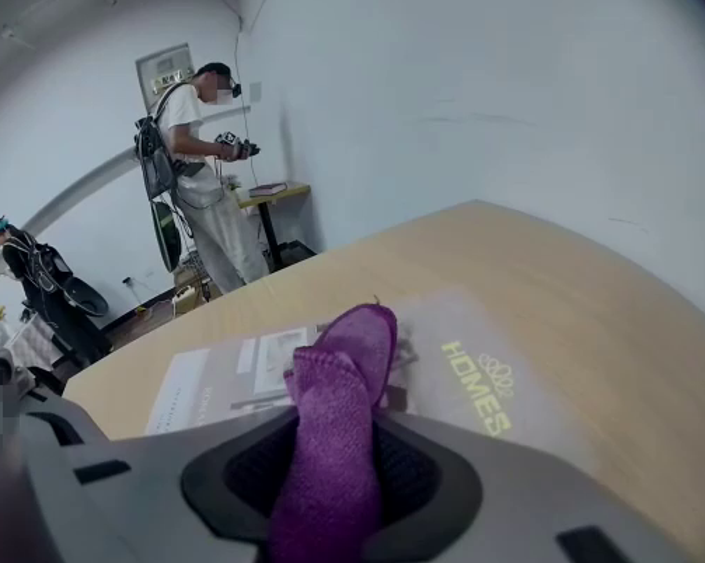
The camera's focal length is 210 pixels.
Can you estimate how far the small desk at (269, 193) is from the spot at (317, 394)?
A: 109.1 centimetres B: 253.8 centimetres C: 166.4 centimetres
C

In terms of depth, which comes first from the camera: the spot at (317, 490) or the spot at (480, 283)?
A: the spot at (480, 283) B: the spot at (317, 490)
B

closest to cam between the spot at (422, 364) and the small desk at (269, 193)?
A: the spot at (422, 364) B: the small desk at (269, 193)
A

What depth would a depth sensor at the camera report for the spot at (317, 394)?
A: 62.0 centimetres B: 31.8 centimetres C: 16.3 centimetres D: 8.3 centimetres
D

